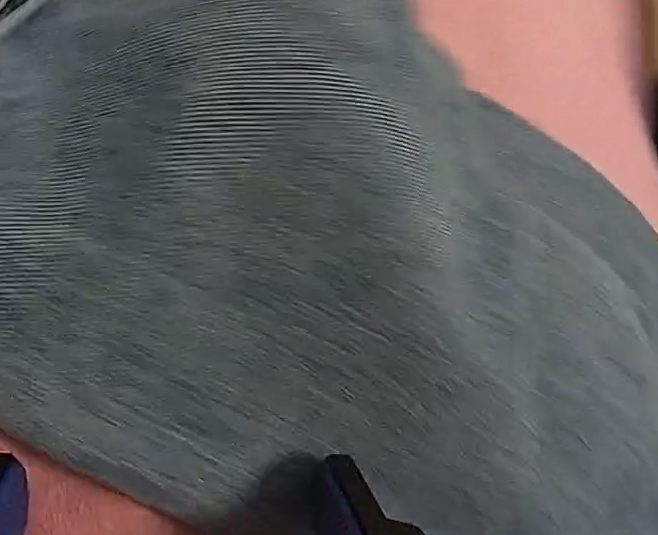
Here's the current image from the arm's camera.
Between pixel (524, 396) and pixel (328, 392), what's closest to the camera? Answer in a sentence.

In the comparison between pixel (524, 396) and pixel (328, 392), the closer to the camera is pixel (328, 392).

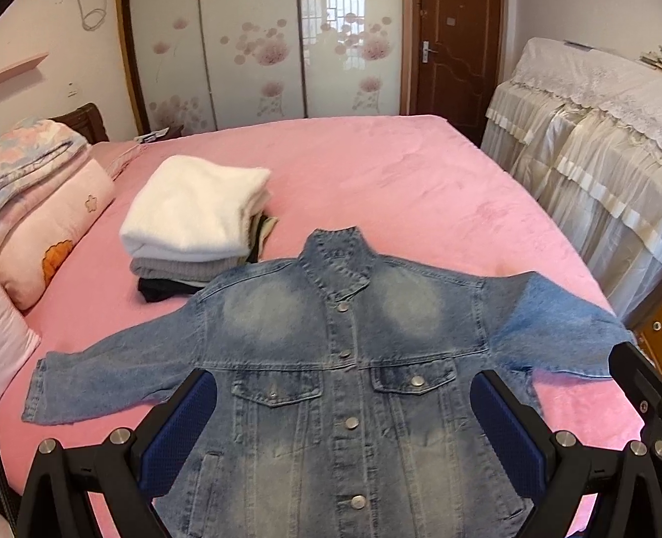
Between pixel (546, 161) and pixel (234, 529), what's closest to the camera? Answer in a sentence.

In the comparison between pixel (546, 161) and pixel (234, 529), the closer to the camera is pixel (234, 529).

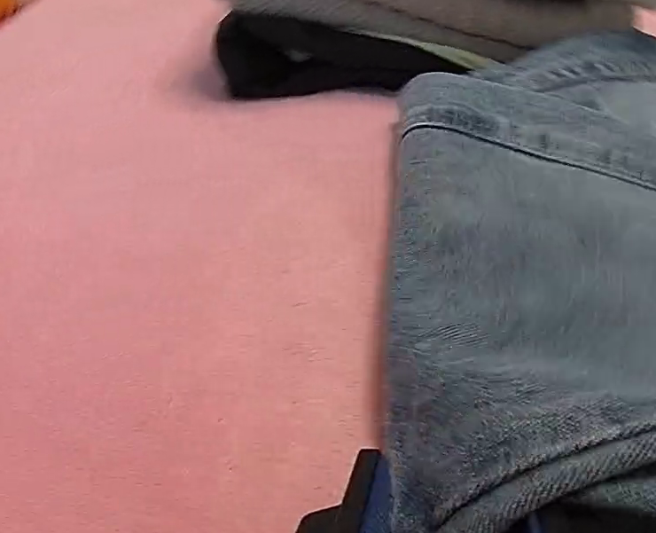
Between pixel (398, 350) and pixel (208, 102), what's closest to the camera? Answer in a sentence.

In the comparison between pixel (398, 350) and pixel (208, 102), the closer to the camera is pixel (398, 350).

